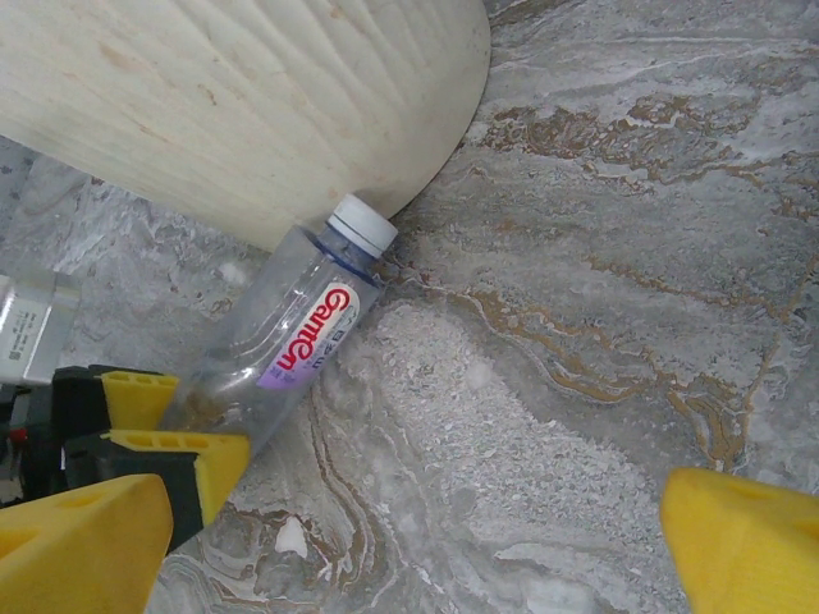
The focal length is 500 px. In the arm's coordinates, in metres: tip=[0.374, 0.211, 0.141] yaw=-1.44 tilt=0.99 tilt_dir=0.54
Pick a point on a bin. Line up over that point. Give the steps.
Bin: pixel (256, 102)
Going straight down, the gripper lands at: (583, 513)
Offset right in the picture: about -0.072 m
Offset up in the picture: about 0.148 m
Picture right, in the arm's axes = (cos(yaw), sin(yaw)) = (cos(-1.44), sin(-1.44)) = (0.130, -0.991)
Picture up, in the arm's axes = (-sin(yaw), cos(yaw)) = (0.991, 0.130)
Move = offset right * picture right + offset up * picture up = -0.072 * (0.130, -0.991) + 0.148 * (0.991, 0.130) = (0.137, 0.091) m
New position = tip + move = (0.374, 0.211) + (0.137, 0.091) = (0.511, 0.302) m
Length of the move = sqrt(0.137^2 + 0.091^2) = 0.164 m
Already lined up (within 0.02 m)? 0.164 >= 0.02, so no
